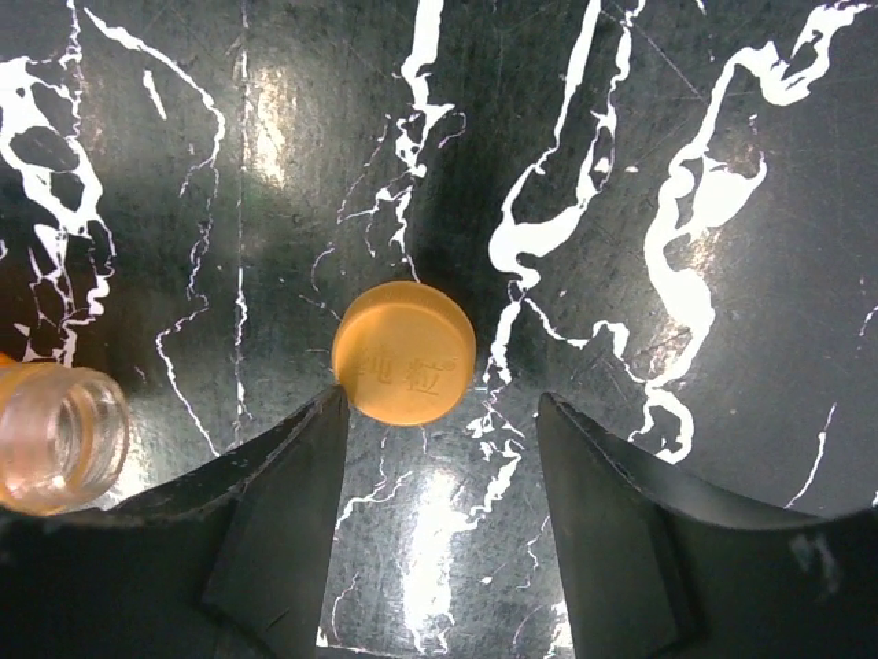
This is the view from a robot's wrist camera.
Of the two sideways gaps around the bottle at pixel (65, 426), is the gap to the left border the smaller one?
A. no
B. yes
B
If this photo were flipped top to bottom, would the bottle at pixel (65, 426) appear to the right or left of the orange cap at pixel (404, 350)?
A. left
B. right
A
